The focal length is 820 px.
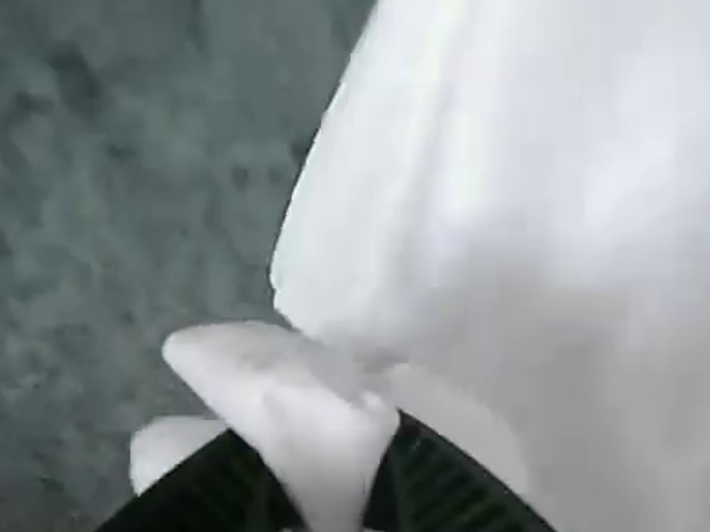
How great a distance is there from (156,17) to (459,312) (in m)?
0.094

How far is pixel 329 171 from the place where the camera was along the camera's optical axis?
0.194 m

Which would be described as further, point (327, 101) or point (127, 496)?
point (127, 496)

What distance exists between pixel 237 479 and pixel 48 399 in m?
0.126

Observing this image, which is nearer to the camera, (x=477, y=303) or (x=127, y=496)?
(x=477, y=303)

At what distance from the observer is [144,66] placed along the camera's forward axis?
18.5 cm

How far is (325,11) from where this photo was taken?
0.589 ft

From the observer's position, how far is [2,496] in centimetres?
23.0

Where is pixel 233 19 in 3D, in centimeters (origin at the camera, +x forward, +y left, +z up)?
(18.1, 2.6, 5.3)

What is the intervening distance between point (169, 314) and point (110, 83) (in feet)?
0.188

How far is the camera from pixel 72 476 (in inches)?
8.96

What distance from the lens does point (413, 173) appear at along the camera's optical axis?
193mm

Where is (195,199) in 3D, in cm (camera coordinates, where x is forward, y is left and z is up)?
(19.7, 3.7, 1.6)

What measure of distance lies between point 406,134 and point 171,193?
0.057 m

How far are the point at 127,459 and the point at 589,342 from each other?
126mm

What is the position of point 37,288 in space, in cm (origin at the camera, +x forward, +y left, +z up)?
(20.6, 7.7, -0.6)

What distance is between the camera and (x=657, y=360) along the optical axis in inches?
7.87

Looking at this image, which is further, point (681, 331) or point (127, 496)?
point (127, 496)

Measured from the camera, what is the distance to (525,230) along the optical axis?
0.634 feet

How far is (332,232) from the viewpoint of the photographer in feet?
0.654
